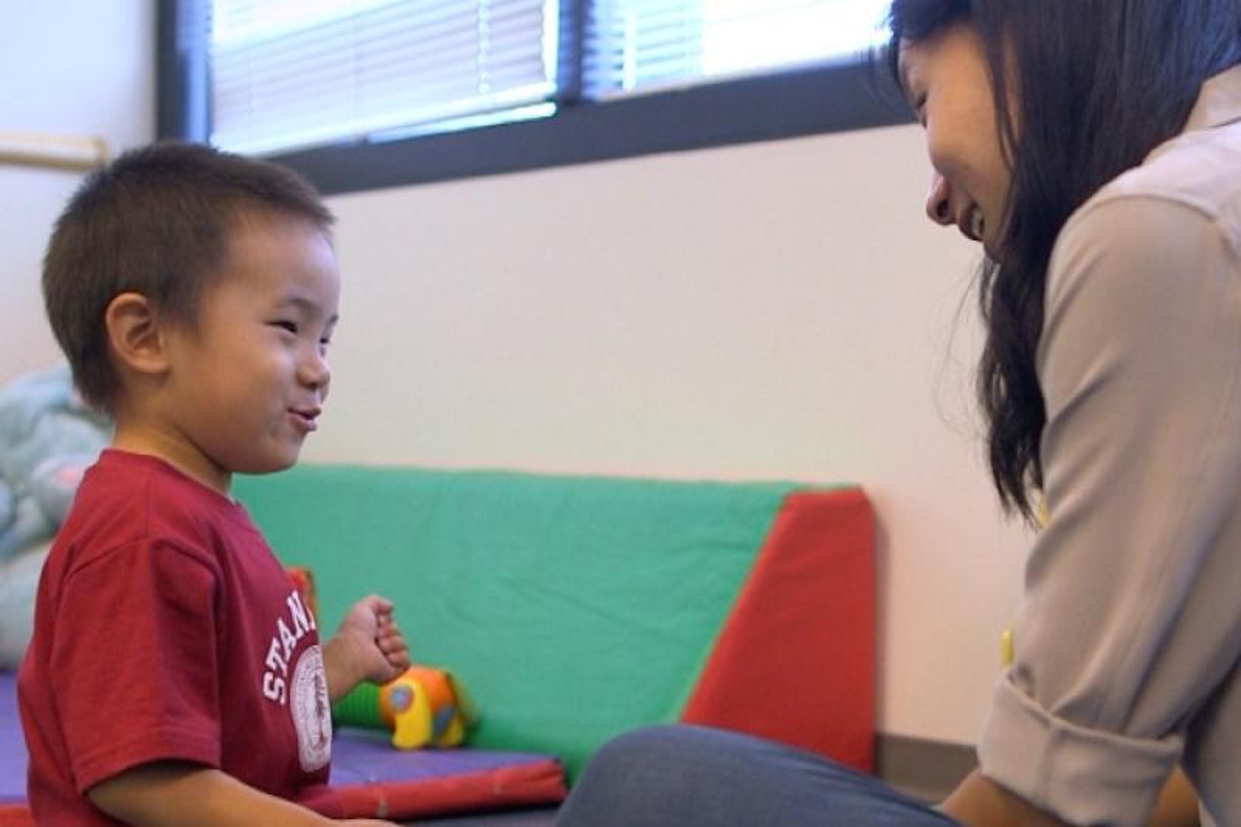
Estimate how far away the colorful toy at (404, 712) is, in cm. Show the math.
Endpoints: (333, 713), (472, 705)
Real size ~ 17.4 cm
Size in pixels = sqrt((472 - 333)**2 + (713 - 705)**2) = 139 px
Focal length ~ 1730 px
Distance from the camera = focal length * real size / size in pixels = 1730 * 17.4 / 139 = 216.6 cm
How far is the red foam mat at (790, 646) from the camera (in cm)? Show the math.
Endpoints: (856, 488), (857, 768)
Real size ~ 32.3 cm
Size in pixels = sqrt((857 - 856)**2 + (768 - 488)**2) = 280 px
Distance from the camera = focal length * real size / size in pixels = 1730 * 32.3 / 280 = 199.6 cm
